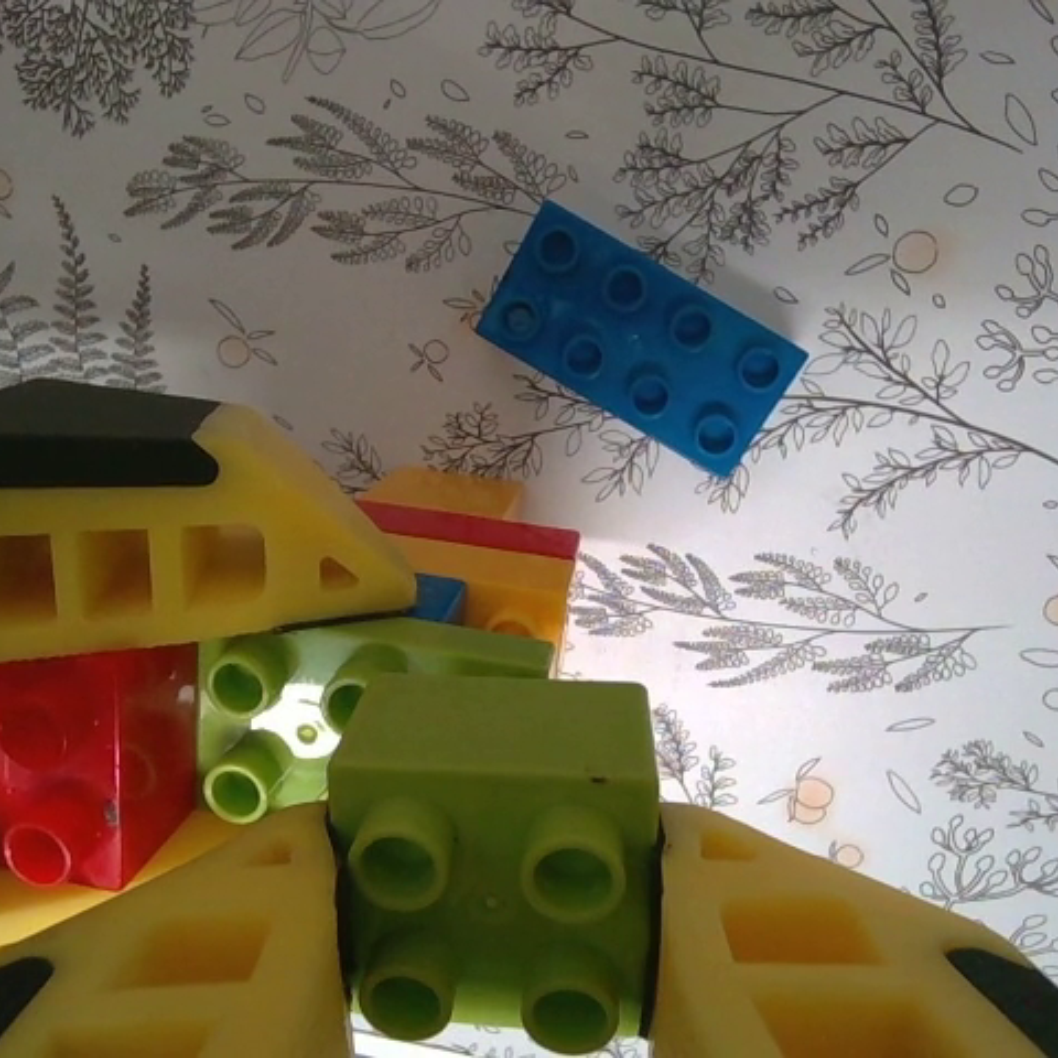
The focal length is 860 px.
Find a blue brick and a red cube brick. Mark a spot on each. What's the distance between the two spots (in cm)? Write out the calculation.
Blue brick: pixel (583, 309), depth ≈ 18.1 cm
Red cube brick: pixel (49, 770), depth ≈ 10.4 cm
Offset in the image plane ≈ 10.6 cm
Depth offset = 18.1 − 10.4 = 7.7 cm
Total distance = √(offset in the image plane² + depth offset²) = √(10.6² + 7.7²) = 13.1 cm
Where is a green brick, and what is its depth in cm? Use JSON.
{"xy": [494, 803], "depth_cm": 8.3}
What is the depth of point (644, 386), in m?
0.182
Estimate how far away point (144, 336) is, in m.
0.220
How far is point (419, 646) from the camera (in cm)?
11.5
